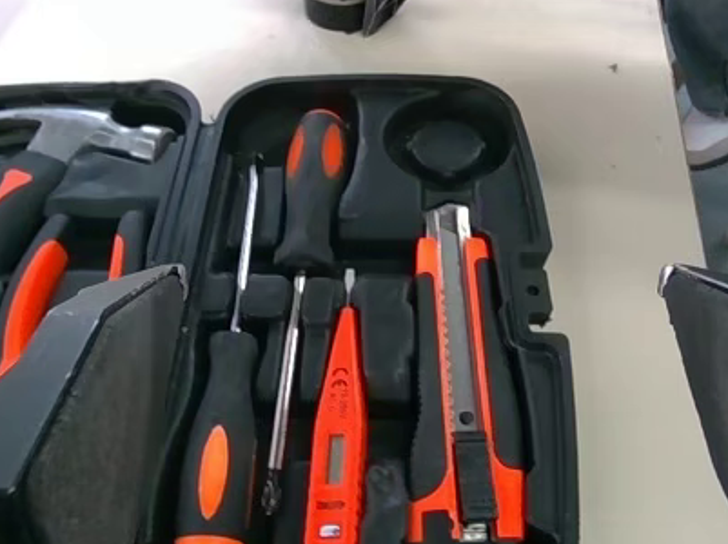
1. Given the red screwdriver seen at (333, 470) and the surface at (26, 427), return the one closer to the camera.
the surface at (26, 427)
2. Given the surface at (532, 207) and the utility knife seen at (456, 398), return the one closer to the camera.
the utility knife seen at (456, 398)
3. Given the surface at (705, 430) and the surface at (37, 300), return the one closer to the camera.
the surface at (705, 430)
4. Given the surface at (380, 488) and the surface at (469, 116), return the one closer to the camera.
the surface at (380, 488)
